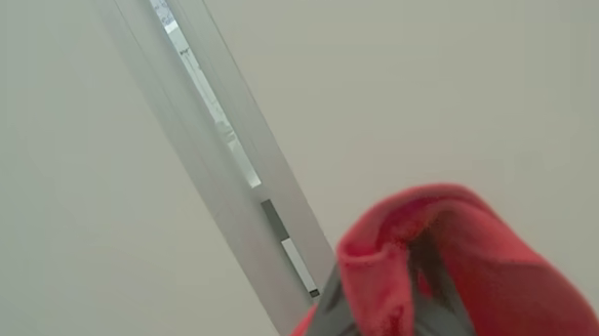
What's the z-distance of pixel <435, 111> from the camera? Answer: Approximately 38.5 centimetres.
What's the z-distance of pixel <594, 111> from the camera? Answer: Approximately 34.6 centimetres.
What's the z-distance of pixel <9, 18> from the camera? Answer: Approximately 50.3 centimetres.
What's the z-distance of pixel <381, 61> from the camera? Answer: Approximately 39.5 centimetres.
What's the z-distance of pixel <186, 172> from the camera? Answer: Approximately 47.0 centimetres.
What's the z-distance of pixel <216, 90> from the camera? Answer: Approximately 45.1 centimetres.
